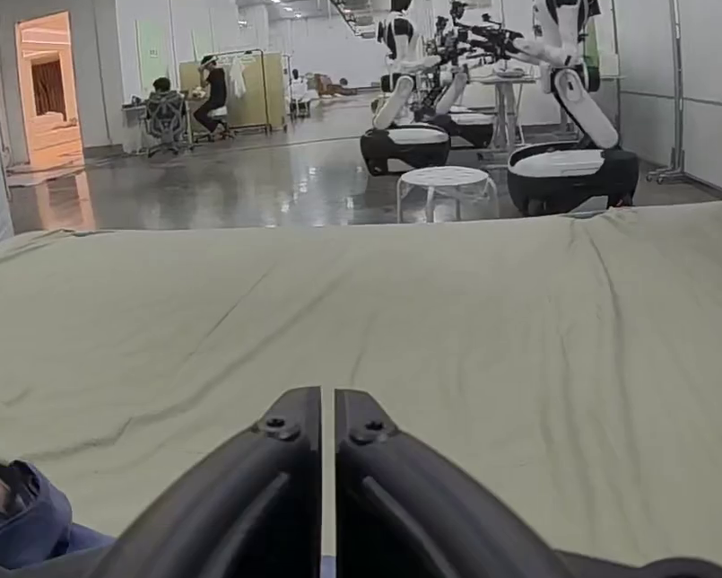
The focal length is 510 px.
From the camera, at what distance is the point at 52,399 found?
1.763 ft

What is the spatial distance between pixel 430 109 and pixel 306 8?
3798 mm

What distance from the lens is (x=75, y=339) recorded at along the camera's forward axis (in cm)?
68.3

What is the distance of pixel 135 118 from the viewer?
666.7 cm

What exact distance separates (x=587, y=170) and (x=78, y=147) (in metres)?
7.406

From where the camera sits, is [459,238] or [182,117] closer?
[459,238]

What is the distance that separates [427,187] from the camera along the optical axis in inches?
64.48

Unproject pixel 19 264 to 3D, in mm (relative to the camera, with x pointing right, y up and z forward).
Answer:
(-794, 24, 1022)

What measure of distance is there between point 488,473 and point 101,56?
25.878ft

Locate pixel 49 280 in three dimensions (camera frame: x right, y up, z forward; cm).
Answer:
(-63.4, -0.7, 92.5)

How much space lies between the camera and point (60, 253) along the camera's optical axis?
43.06 inches

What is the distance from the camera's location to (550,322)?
0.667 m

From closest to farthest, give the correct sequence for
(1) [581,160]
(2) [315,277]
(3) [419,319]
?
1. (3) [419,319]
2. (2) [315,277]
3. (1) [581,160]

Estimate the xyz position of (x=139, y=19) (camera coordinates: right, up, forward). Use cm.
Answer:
(-346.9, 409.4, 664.5)

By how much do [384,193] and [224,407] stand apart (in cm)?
326.1

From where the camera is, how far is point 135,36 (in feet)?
21.617

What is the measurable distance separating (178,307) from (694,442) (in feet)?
2.384

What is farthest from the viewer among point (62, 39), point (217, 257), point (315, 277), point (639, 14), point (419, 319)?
point (62, 39)

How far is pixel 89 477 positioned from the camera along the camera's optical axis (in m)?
0.421

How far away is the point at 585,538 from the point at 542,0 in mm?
2664

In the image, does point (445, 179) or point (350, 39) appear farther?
point (350, 39)

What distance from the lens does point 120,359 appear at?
0.636 m

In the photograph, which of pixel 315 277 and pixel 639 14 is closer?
pixel 315 277
